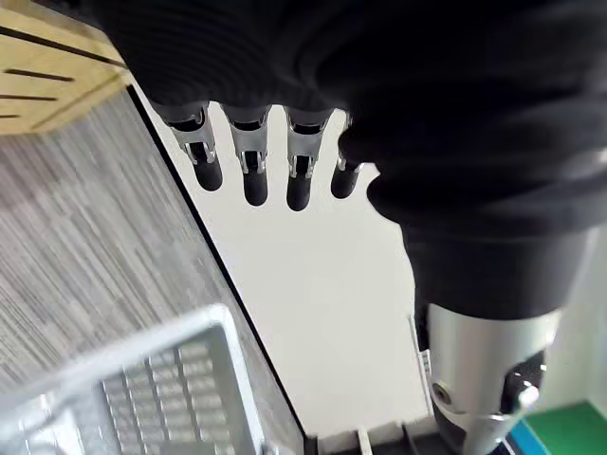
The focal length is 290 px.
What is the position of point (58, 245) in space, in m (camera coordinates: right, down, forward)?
(-0.726, 0.024, 0.821)

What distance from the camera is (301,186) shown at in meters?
0.19

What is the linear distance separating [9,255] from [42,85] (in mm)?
440

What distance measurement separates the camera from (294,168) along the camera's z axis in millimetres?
175

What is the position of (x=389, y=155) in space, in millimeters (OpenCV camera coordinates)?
(18, -19, 67)

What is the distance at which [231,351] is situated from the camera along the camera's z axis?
0.24 metres

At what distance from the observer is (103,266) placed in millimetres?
950

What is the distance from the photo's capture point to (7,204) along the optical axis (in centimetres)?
71.7

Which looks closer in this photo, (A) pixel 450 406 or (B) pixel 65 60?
(A) pixel 450 406

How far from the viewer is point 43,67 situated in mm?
461

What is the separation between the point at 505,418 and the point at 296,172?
15.3cm

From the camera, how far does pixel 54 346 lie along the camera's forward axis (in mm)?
733

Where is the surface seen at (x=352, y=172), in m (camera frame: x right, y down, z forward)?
(0.028, -0.044, 0.197)

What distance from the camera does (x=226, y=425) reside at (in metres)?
0.24

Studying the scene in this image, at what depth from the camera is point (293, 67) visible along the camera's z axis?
0.208 feet

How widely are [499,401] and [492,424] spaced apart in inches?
0.53

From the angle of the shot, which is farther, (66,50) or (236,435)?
(66,50)

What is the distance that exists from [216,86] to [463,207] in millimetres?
71

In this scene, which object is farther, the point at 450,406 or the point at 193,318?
the point at 193,318

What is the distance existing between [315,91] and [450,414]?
0.13 meters

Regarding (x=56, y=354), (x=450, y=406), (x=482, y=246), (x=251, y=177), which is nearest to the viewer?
(x=482, y=246)

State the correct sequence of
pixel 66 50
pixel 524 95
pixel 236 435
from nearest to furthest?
pixel 524 95 → pixel 236 435 → pixel 66 50

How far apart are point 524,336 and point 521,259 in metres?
0.03
